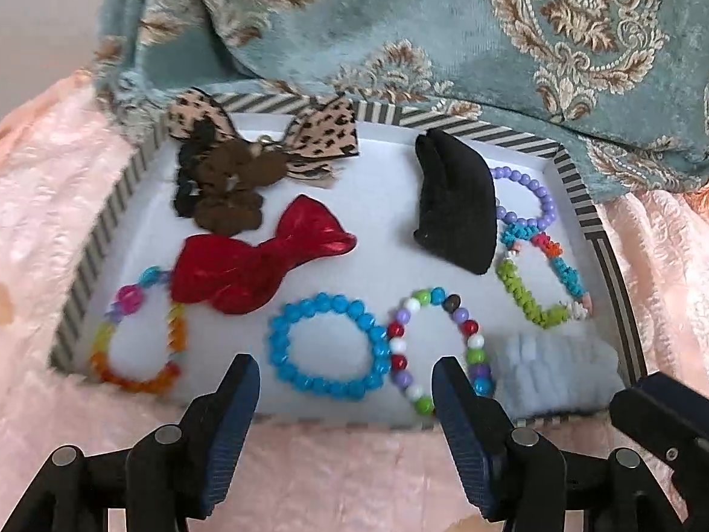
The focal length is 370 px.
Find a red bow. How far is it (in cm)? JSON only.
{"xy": [259, 261], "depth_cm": 19.3}
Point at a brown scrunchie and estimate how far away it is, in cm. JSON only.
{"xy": [222, 189], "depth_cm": 21.8}
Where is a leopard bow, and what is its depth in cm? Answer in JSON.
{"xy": [324, 135], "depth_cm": 25.3}
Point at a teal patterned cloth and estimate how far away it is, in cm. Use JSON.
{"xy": [530, 2], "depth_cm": 23.8}
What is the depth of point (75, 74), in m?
0.332
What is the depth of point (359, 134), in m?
0.282
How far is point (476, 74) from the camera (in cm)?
28.3
